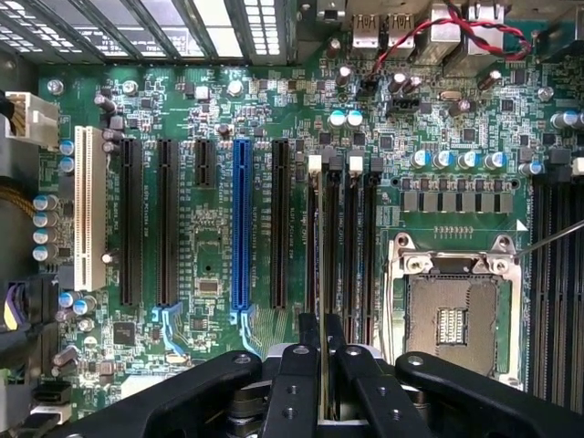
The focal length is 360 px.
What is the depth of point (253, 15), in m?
0.147
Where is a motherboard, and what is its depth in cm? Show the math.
Location: (238, 200)
Opposite edges: (38, 237), (531, 205)
Span in pixels = sqrt((531 - 38)^2 + (237 - 205)^2) = 494 px
Physical span ≈ 27.0 cm
Distance from the camera = focal length * physical span / span in pixels = 360 * 27.0 / 494 = 19.7 cm
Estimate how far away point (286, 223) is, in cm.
19.5
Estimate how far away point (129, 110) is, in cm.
19.9
